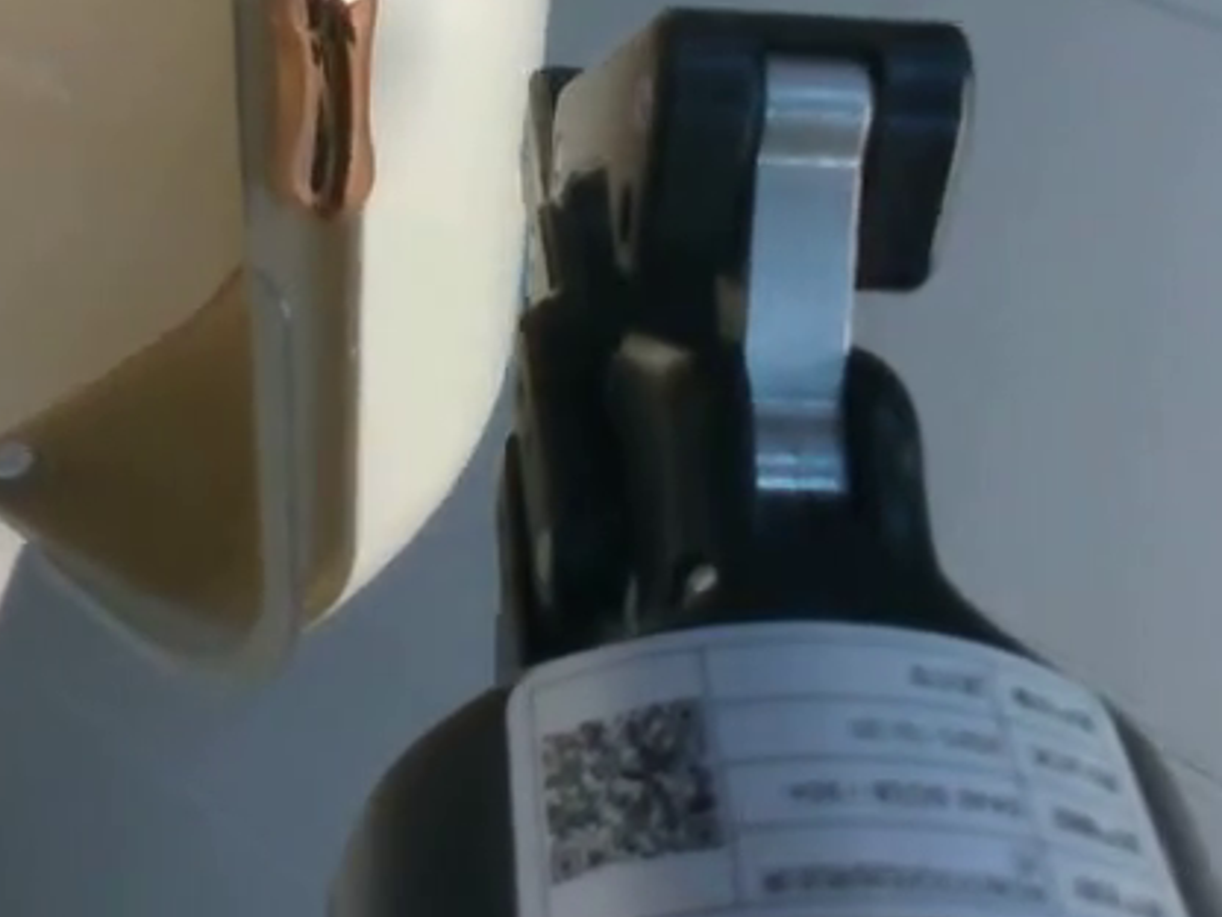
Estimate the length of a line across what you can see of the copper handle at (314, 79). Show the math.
Real size ≈ 1.3 cm
Edges: (277, 79), (368, 79)
Apparent size = 368 − 277 = 91 px
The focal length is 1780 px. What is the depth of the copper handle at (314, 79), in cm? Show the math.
Distance from the camera = focal length × real size ÷ apparent size = 1780 × 1.3 ÷ 91 = 25.4 cm
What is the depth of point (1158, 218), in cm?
108.3
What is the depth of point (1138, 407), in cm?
108.7
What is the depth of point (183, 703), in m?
1.425
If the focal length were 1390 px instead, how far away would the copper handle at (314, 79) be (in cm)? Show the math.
Distance from the camera = focal length × real size ÷ apparent size = 1390 × 1.3 ÷ 91 = 19.9 cm
